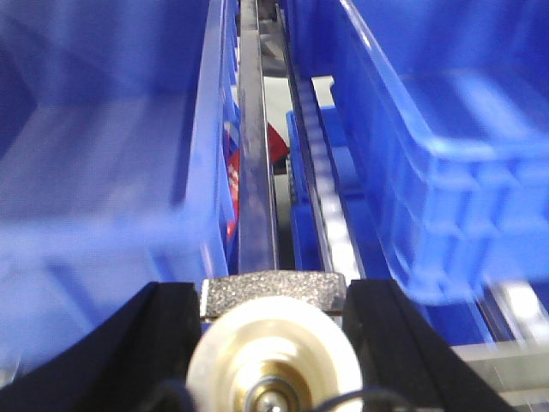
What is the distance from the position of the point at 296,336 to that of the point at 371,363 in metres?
0.020

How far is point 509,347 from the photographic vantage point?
0.374 metres

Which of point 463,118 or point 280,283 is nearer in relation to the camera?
point 280,283

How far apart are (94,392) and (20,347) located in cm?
30.7

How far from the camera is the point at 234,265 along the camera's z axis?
370mm

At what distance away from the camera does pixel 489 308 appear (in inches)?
15.59

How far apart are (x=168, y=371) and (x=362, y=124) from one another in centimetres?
42.8

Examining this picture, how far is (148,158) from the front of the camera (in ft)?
1.782

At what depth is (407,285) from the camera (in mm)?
372

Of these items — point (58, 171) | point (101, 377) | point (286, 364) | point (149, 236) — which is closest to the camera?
point (101, 377)

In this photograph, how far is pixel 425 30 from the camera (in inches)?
24.91

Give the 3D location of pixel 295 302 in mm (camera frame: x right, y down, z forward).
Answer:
(8, 29, 105)

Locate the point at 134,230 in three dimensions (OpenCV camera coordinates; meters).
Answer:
(-0.072, 0.024, 0.235)

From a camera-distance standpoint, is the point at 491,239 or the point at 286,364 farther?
the point at 491,239

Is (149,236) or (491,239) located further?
(491,239)

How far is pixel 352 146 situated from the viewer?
21.46 inches

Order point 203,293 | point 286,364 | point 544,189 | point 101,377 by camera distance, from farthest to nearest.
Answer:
1. point 544,189
2. point 203,293
3. point 286,364
4. point 101,377

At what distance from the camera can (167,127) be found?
0.587 m

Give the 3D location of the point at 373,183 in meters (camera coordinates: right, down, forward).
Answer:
(0.117, -0.004, 0.456)

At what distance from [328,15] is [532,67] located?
1.063 feet

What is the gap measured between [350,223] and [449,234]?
0.130m

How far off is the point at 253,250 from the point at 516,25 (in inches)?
21.66

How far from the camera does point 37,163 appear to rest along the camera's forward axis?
557 mm
